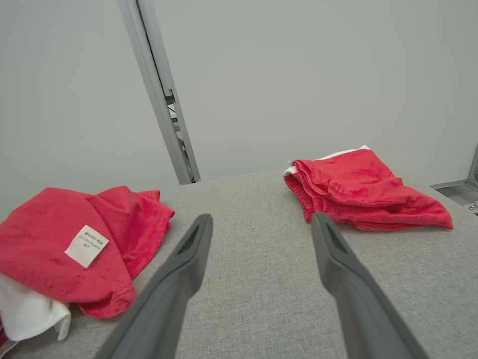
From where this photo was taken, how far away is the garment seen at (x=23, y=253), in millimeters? 199 millimeters, roughly.
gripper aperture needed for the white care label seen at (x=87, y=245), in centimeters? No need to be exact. That'd be about 3 centimeters.
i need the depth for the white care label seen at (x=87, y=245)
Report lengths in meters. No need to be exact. It's roughly 0.22 meters from the lens.
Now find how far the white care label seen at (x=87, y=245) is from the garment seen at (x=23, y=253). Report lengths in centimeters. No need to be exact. ~5 centimeters
